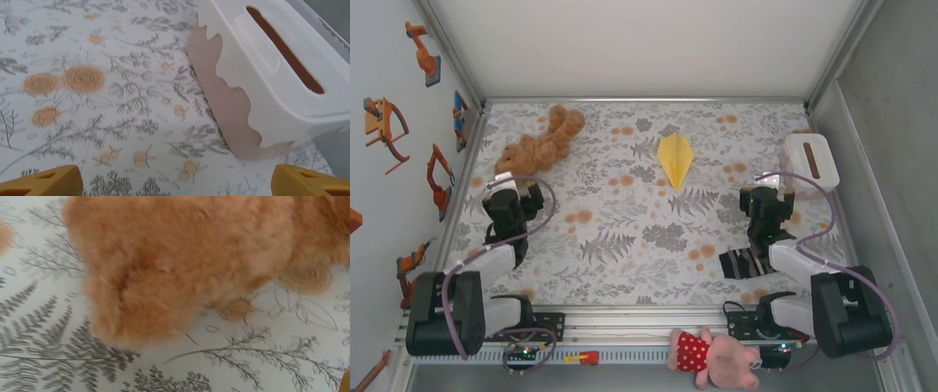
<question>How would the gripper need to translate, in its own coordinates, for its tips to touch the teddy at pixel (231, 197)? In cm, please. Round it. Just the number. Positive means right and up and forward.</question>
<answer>[3, 2, 9]</answer>
